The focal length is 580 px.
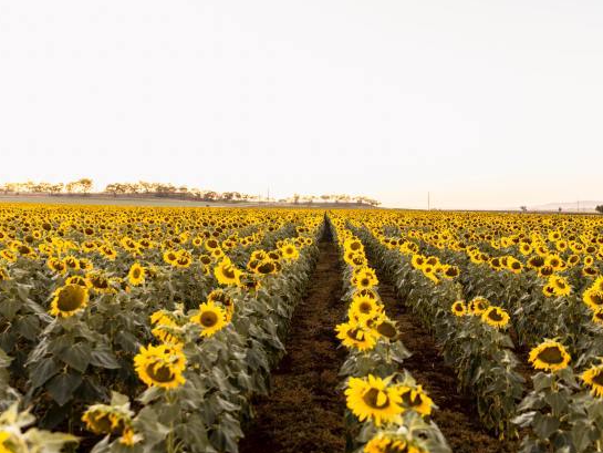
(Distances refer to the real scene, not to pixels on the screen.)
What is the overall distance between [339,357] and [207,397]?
6.31 meters

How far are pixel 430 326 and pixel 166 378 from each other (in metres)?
10.2

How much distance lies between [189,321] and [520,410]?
11.7ft

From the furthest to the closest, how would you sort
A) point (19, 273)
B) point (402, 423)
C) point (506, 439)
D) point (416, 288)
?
point (416, 288)
point (19, 273)
point (506, 439)
point (402, 423)

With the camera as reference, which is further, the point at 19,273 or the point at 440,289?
the point at 440,289

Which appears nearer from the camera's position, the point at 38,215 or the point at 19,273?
the point at 19,273

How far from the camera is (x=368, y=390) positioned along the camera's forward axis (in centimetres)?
433

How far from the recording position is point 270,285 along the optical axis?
10751mm

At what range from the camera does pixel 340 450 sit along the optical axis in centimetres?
771

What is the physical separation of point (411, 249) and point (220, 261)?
23.5 feet

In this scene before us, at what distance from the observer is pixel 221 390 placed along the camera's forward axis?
5.64 meters

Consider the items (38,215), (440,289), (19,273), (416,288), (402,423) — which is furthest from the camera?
(38,215)

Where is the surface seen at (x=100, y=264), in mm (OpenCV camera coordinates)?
(-4060, 757, 12411)

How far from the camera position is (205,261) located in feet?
42.2

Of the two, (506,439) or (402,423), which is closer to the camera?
(402,423)

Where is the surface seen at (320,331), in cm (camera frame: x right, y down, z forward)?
(49, 251, 1397)

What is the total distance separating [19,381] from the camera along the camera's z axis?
896 centimetres

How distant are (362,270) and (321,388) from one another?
277cm

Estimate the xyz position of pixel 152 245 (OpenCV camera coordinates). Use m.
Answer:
(-3.68, 0.46, 15.05)

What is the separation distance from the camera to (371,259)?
27139 mm

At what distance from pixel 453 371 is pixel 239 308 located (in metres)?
4.90

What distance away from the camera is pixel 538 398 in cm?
559

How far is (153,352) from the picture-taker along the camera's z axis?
4.97 meters
